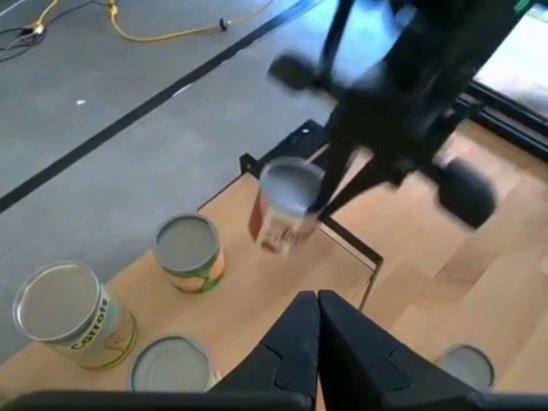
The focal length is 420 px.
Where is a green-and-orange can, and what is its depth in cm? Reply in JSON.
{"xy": [188, 251], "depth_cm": 40.6}
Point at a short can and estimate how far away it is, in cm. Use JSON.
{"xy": [68, 316], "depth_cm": 33.0}
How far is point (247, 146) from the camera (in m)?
1.889
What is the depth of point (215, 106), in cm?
203.1
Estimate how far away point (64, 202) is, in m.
1.753
